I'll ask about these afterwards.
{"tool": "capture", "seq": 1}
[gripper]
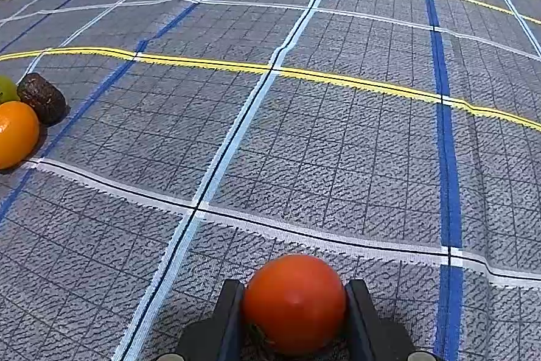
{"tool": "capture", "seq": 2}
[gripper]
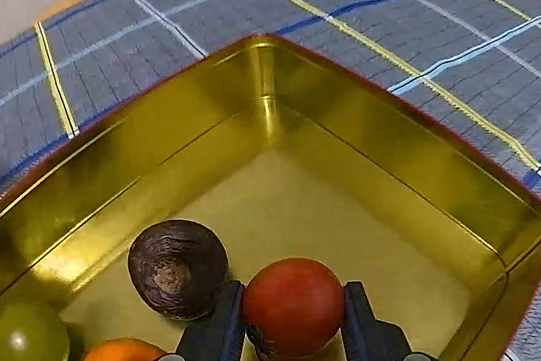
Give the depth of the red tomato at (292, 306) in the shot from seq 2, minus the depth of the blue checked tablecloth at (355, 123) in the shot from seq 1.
-8.7 cm
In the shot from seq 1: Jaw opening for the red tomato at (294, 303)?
2.9 cm
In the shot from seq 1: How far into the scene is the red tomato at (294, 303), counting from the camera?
9.9 cm
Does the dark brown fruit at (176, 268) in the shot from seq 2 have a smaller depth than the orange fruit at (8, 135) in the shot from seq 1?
yes
